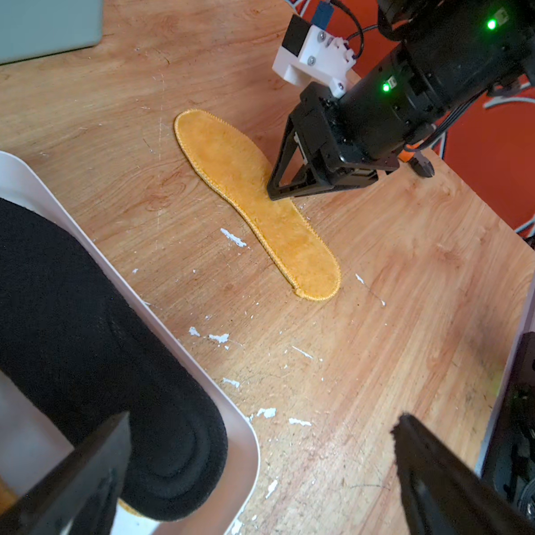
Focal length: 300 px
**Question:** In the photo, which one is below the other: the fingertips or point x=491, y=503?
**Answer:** Point x=491, y=503.

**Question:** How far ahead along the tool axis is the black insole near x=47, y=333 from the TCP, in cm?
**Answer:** Around 7.6 centimeters.

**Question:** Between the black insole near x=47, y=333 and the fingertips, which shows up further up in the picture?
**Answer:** The black insole near x=47, y=333.

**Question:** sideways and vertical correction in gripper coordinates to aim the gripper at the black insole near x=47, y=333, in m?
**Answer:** 0.123 meters to the left; 0.027 meters down.

